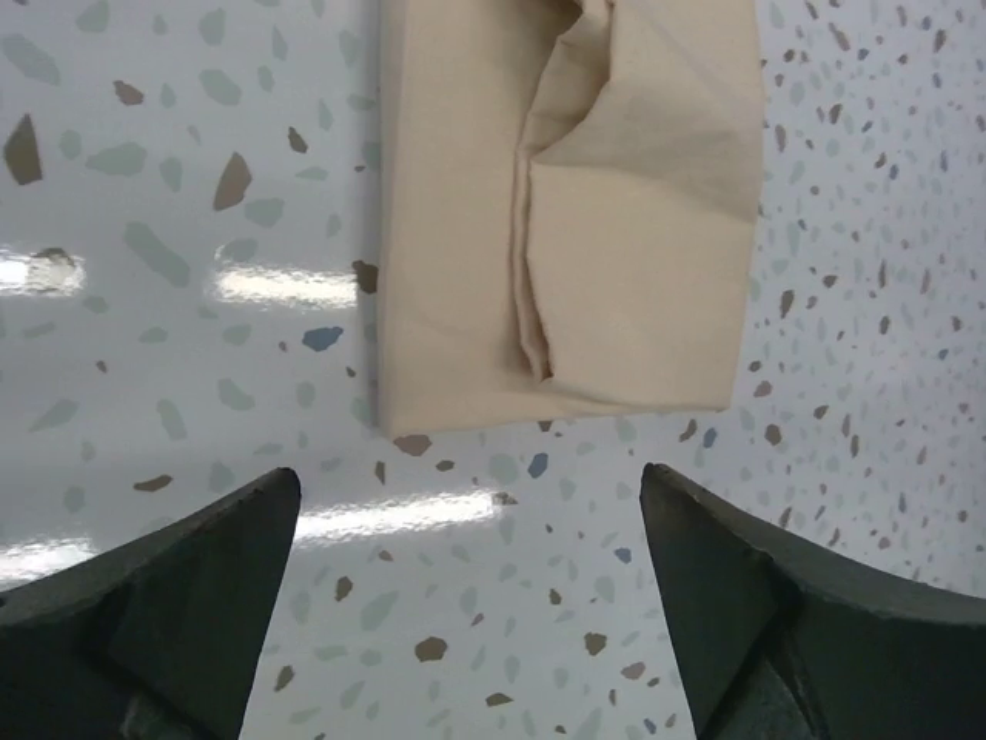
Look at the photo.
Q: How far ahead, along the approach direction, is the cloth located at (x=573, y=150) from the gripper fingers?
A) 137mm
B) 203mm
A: B
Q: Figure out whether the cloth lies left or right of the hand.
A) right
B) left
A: A
